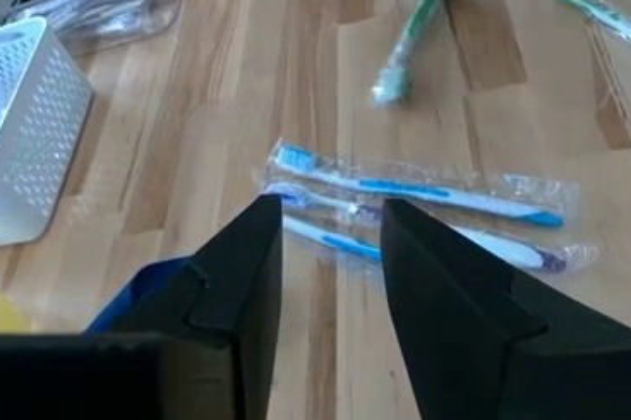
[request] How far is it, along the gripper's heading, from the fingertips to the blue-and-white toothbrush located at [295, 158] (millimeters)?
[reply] 257
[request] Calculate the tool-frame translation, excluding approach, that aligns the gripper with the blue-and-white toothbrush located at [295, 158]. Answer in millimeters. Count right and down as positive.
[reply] (-1, 90)
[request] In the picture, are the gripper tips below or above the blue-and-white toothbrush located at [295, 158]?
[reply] below
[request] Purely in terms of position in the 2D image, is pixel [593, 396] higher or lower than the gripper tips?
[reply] lower
